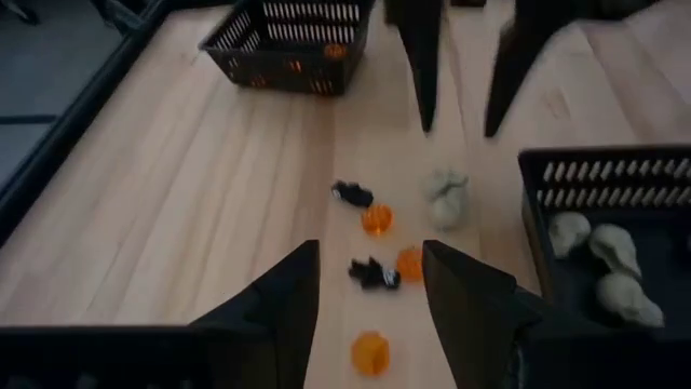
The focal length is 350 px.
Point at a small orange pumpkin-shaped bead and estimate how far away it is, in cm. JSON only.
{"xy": [368, 350], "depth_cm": 19.9}
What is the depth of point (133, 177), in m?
0.321
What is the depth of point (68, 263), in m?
0.273
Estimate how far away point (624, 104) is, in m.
0.301
